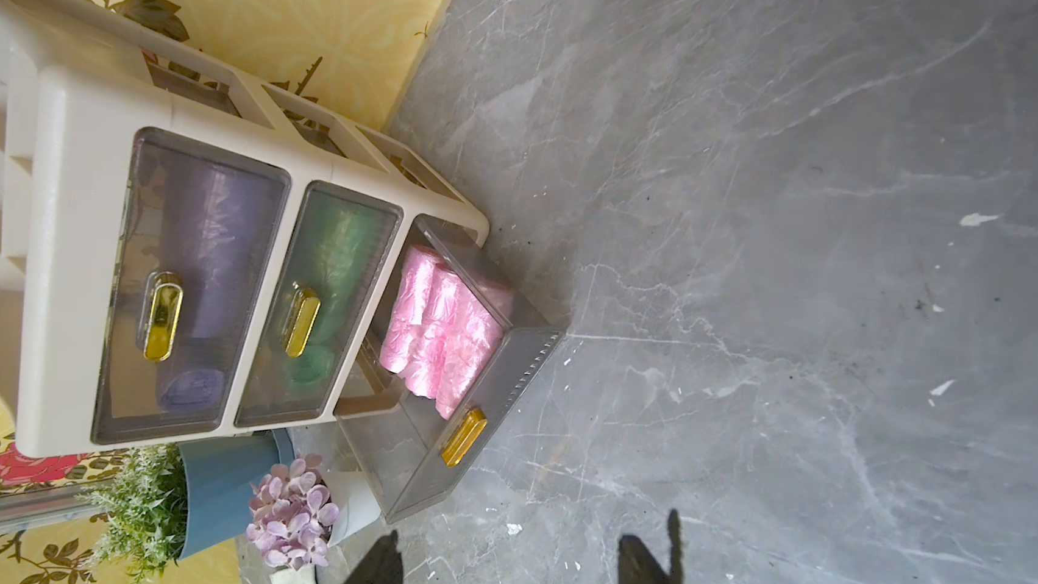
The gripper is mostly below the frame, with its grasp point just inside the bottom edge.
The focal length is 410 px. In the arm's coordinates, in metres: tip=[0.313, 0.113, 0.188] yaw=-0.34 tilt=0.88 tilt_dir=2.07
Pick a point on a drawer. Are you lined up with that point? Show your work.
Drawer: at (203, 198)
Going straight down, the gripper lands at: (721, 443)
Gap right in the picture: about -0.190 m
Gap up in the picture: about 0.120 m
Picture right, in the arm's axes = (cos(yaw), sin(yaw)) = (cos(-0.34), sin(-0.34)) = (0.943, -0.333)
Picture up, in the arm's axes = (-sin(yaw), cos(yaw)) = (0.333, 0.943)
Move = gap right * picture right + gap up * picture up = -0.190 * (0.943, -0.333) + 0.120 * (0.333, 0.943) = (-0.139, 0.176) m
New position = tip + move = (0.313, 0.113) + (-0.139, 0.176) = (0.174, 0.289) m
Length of the move = sqrt((-0.139)^2 + 0.176^2) = 0.224 m
Lined up (within 0.02 m)? 0.224 >= 0.02, so no
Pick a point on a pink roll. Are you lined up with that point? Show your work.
Pink roll: at (407, 330)
Going straight down, the gripper lands at: (721, 443)
Gap right in the picture: about -0.222 m
Gap up in the picture: about 0.065 m
Picture right, in the arm's axes = (cos(yaw), sin(yaw)) = (cos(-0.34), sin(-0.34)) = (0.943, -0.333)
Picture up, in the arm's axes = (-sin(yaw), cos(yaw)) = (0.333, 0.943)
Move = gap right * picture right + gap up * picture up = -0.222 * (0.943, -0.333) + 0.065 * (0.333, 0.943) = (-0.188, 0.135) m
New position = tip + move = (0.313, 0.113) + (-0.188, 0.135) = (0.125, 0.248) m
Length of the move = sqrt((-0.188)^2 + 0.135^2) = 0.231 m
Lined up (within 0.02 m)? 0.231 >= 0.02, so no
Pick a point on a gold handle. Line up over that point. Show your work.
Gold handle: at (472, 427)
Going straight down, the gripper lands at: (721, 443)
Gap right in the picture: about -0.139 m
Gap up in the picture: about 0.000 m
Picture right, in the arm's axes = (cos(yaw), sin(yaw)) = (cos(-0.34), sin(-0.34)) = (0.943, -0.333)
Picture up, in the arm's axes = (-sin(yaw), cos(yaw)) = (0.333, 0.943)
Move = gap right * picture right + gap up * picture up = -0.139 * (0.943, -0.333) + 0.000 * (0.333, 0.943) = (-0.131, 0.046) m
New position = tip + move = (0.313, 0.113) + (-0.131, 0.046) = (0.182, 0.159) m
Length of the move = sqrt((-0.131)^2 + 0.046^2) = 0.139 m
Lined up already (within 0.02 m)? 0.139 >= 0.02, so no
